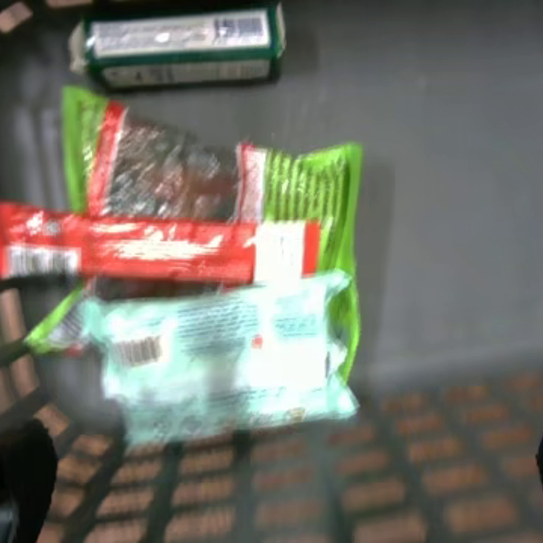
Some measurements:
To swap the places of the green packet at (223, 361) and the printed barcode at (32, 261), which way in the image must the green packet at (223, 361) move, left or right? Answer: left
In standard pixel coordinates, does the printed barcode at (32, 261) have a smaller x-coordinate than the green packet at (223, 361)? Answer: yes
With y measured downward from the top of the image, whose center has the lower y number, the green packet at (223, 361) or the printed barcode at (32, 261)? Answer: the printed barcode
